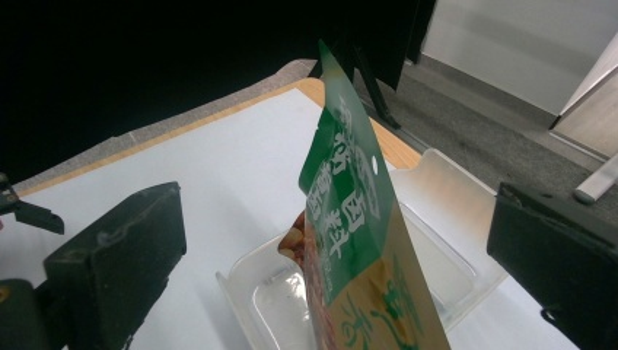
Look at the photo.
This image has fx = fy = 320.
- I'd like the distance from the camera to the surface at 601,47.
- 118.1 centimeters
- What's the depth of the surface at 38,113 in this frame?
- 95.9 centimeters
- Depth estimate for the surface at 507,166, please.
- 130.7 centimeters
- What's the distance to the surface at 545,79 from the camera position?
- 137.1 centimeters
